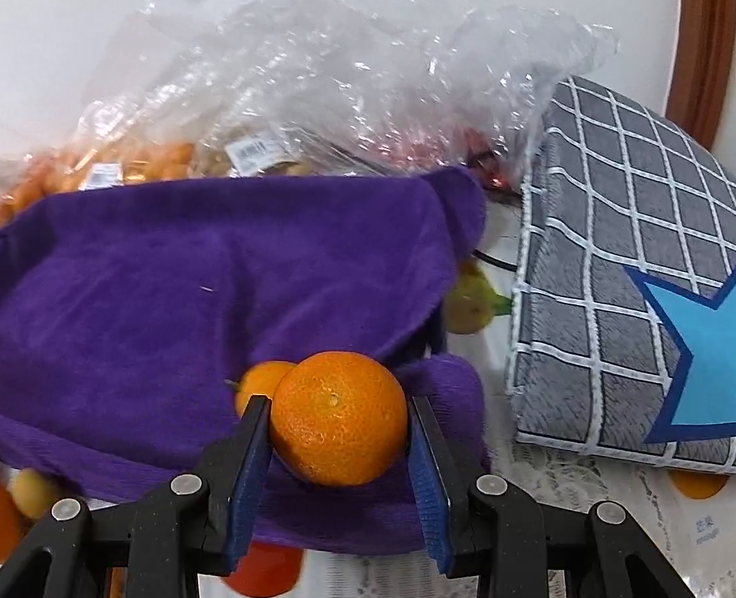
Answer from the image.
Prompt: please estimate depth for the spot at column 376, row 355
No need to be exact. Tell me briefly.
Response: Maybe 0.16 m.

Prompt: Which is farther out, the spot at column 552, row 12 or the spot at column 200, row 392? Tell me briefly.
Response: Farther: the spot at column 552, row 12

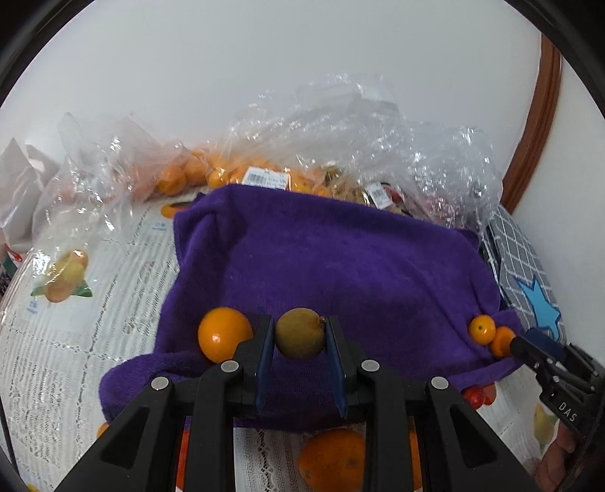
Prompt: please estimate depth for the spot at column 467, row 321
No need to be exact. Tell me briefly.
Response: Maybe 0.20 m.

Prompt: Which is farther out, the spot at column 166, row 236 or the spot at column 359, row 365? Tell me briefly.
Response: Farther: the spot at column 166, row 236

